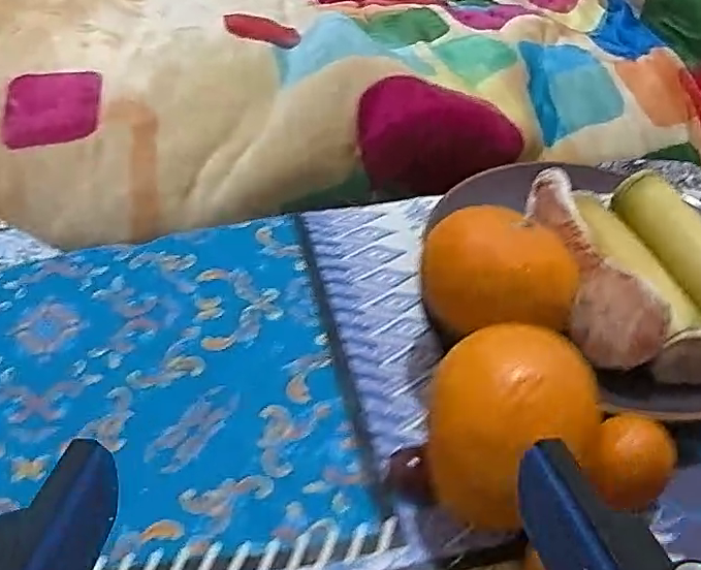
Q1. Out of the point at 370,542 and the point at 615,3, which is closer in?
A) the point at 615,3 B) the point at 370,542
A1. B)

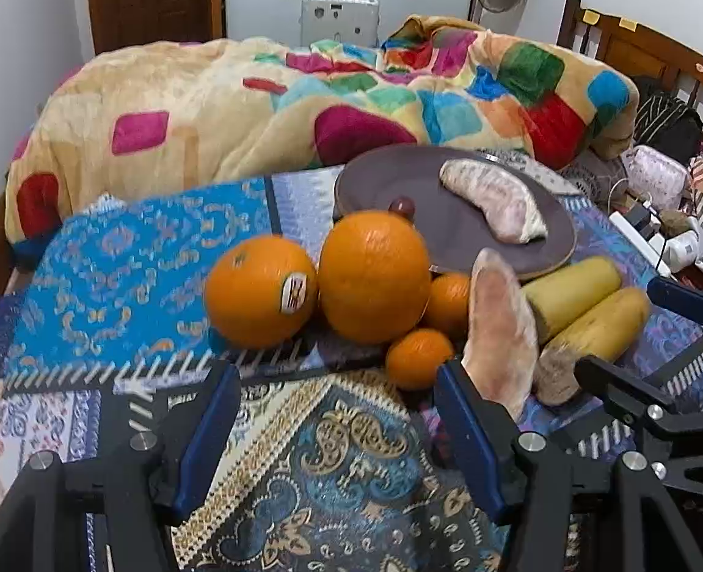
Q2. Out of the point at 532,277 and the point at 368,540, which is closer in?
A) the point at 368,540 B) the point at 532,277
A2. A)

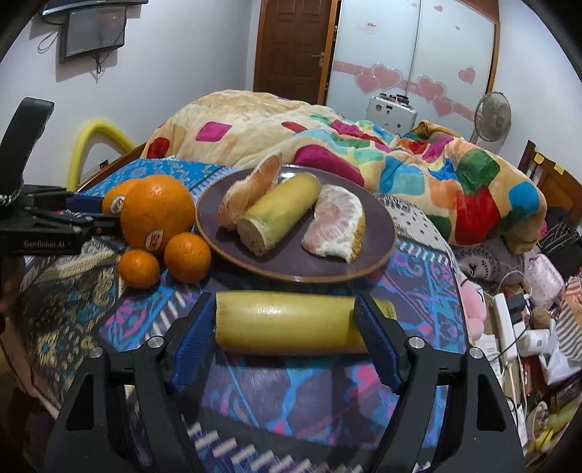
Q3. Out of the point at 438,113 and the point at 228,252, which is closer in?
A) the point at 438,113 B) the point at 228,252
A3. B)

